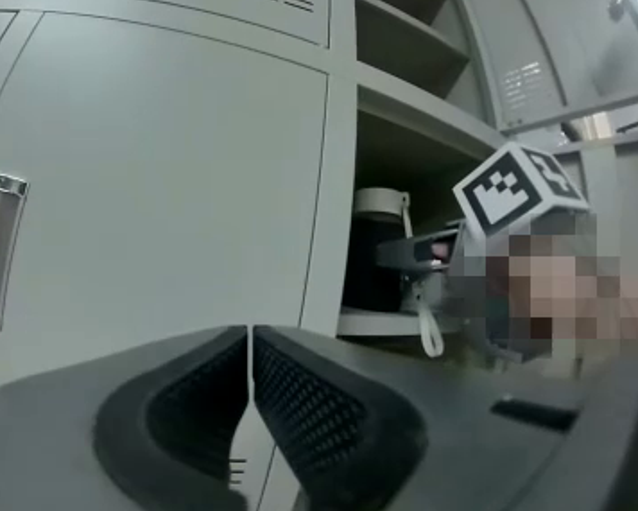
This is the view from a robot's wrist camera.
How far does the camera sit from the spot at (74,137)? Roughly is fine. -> Maybe 12 centimeters.
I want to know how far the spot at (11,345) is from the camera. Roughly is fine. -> About 11 centimeters from the camera.
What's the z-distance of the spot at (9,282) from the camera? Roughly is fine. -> Roughly 10 centimeters.
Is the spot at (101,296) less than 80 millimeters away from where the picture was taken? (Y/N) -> N.
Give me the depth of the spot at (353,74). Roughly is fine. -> Somewhere near 22 centimeters.
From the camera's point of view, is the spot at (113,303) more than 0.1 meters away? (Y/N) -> Y.
